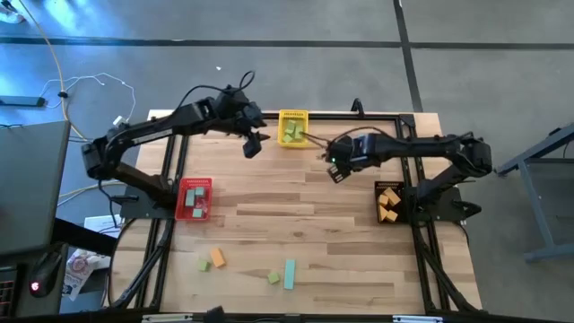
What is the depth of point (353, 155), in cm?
77.1
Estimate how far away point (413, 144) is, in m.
0.697
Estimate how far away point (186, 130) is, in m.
0.720
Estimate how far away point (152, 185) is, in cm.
86.4
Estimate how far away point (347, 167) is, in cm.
91.0
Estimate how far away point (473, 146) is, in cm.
68.8
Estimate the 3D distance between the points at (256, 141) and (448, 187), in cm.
57.2
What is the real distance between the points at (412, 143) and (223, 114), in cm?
48.2
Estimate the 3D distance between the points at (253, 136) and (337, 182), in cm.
30.0
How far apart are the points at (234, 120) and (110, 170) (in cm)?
32.9
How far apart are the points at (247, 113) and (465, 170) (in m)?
0.572
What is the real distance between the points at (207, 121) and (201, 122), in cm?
1.6
